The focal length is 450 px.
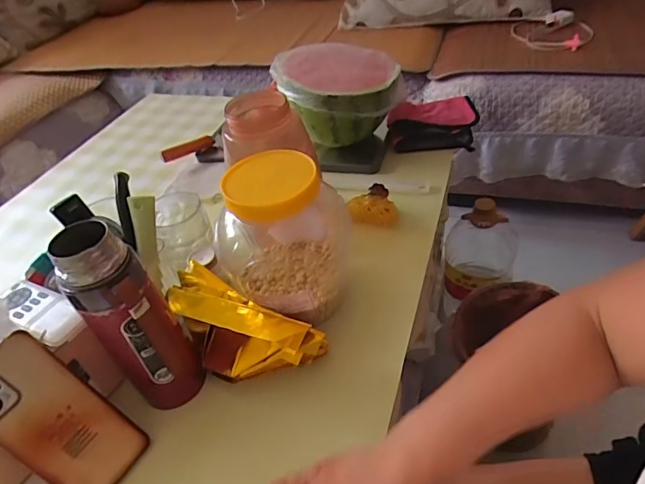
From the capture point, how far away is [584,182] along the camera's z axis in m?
1.156

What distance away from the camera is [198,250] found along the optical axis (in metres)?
0.607

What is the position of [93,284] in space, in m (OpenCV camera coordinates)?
(-0.182, 0.034, 0.378)

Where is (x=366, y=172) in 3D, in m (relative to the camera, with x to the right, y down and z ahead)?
(0.075, -0.116, 0.749)

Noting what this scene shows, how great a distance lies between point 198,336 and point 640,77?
1.111 meters

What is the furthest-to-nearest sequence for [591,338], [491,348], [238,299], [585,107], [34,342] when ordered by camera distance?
[585,107] → [238,299] → [34,342] → [491,348] → [591,338]

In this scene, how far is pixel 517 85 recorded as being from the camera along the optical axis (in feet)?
3.498

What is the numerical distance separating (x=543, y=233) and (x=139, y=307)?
45.43 inches

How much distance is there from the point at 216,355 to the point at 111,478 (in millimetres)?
153

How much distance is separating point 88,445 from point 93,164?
60.1 centimetres

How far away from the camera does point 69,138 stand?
1.439m

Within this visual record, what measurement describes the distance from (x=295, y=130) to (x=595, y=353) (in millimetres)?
398

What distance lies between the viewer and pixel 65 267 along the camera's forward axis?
0.370 metres

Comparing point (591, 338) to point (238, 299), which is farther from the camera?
point (238, 299)

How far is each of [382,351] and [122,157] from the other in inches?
24.95

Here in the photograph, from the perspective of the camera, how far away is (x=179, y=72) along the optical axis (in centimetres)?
141.9

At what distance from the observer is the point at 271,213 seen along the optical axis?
1.402 ft

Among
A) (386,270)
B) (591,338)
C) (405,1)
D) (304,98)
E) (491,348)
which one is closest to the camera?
(591,338)

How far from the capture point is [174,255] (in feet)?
2.008

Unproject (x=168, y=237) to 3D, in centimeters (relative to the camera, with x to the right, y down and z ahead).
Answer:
(-19.6, -0.5, 59.9)

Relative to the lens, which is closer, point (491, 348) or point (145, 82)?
point (491, 348)

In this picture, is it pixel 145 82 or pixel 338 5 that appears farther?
pixel 338 5

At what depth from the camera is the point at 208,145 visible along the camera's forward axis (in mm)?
855
